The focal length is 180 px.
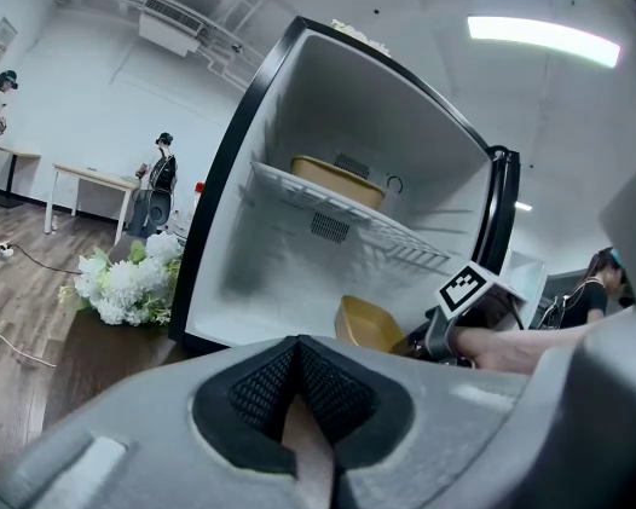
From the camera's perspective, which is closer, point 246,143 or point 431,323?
point 246,143

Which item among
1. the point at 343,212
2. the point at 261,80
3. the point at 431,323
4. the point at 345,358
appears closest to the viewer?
the point at 345,358

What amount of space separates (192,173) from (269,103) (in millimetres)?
3196

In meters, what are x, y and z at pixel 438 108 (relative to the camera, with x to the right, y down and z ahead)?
(0.190, -0.220, 0.209)

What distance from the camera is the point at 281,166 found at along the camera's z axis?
369 millimetres

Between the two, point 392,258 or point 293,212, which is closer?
point 293,212

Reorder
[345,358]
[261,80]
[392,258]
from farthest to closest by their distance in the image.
[392,258]
[261,80]
[345,358]

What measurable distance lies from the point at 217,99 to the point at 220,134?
628mm

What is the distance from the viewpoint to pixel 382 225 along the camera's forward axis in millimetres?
289

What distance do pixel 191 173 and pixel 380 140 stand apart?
10.375 ft

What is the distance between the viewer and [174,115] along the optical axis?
1887mm

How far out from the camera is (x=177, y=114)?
6.239 ft

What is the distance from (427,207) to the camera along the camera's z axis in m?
0.389

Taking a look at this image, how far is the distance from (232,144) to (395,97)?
0.843 ft

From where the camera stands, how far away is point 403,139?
319 millimetres

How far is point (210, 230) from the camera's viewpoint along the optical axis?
17.0cm

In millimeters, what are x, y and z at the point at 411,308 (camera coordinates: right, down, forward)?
(194, 112, 355)

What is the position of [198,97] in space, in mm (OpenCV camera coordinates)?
(-1865, -2548, 1994)

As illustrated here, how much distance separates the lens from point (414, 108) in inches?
9.03

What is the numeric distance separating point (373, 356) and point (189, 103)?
3.688 meters

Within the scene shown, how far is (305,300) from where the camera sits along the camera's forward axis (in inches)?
16.63

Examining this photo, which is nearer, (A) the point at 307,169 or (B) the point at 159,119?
(A) the point at 307,169

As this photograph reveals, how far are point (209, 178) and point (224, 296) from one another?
0.658 feet
